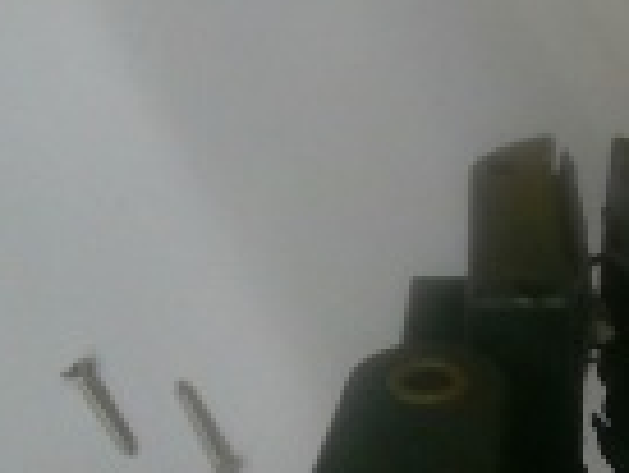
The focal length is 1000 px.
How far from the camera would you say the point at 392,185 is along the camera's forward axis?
0.787 feet

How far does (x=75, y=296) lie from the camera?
0.249m

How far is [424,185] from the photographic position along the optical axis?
0.239 metres

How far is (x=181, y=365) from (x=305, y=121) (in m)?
0.064

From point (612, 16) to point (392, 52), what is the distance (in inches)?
2.18

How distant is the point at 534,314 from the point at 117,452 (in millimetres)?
180

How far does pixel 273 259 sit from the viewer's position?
24.2cm

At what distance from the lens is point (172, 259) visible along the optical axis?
246mm

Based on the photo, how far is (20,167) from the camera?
25.6 cm

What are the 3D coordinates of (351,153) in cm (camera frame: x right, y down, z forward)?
(1.0, -2.0, 24.3)

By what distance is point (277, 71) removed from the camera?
249mm

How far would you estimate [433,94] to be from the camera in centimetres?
24.1

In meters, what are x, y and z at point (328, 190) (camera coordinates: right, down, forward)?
(0.004, -0.011, 0.242)

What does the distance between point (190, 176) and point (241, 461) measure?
0.068 meters

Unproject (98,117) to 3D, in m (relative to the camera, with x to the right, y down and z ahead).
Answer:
(-0.051, -0.030, 0.255)

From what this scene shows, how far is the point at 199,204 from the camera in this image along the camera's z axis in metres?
0.247

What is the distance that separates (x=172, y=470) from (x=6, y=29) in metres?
0.116
